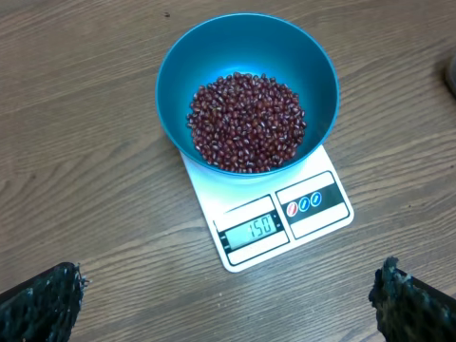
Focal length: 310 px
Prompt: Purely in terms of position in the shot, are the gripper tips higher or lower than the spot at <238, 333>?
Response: Higher.

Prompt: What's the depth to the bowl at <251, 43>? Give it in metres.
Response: Approximately 0.330 m.

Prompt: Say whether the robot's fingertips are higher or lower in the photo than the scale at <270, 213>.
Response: Lower.

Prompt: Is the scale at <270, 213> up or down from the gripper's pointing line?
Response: Down.

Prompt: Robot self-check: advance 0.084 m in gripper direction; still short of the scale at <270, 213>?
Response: Yes.

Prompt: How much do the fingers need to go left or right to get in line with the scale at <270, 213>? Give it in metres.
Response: 0.041 m to the right.

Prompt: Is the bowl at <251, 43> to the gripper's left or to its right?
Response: Right.

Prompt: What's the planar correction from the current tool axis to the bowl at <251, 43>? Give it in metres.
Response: 0.020 m to the right, 0.051 m up.

